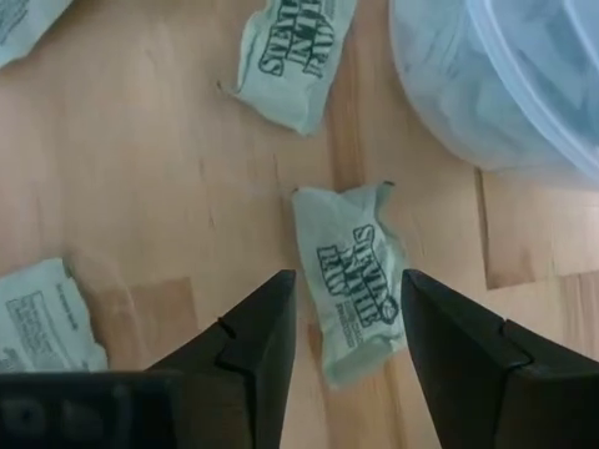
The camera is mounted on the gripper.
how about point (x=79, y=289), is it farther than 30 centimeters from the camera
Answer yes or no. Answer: no
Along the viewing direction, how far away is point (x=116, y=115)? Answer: approximately 11.0 centimeters
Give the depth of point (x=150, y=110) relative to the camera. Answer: approximately 11.0 centimeters
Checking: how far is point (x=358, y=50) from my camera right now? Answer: approximately 11.3 centimeters
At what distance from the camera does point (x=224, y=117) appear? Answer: approximately 11.2 centimeters
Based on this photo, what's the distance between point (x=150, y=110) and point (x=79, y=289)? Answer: approximately 5.2 centimeters
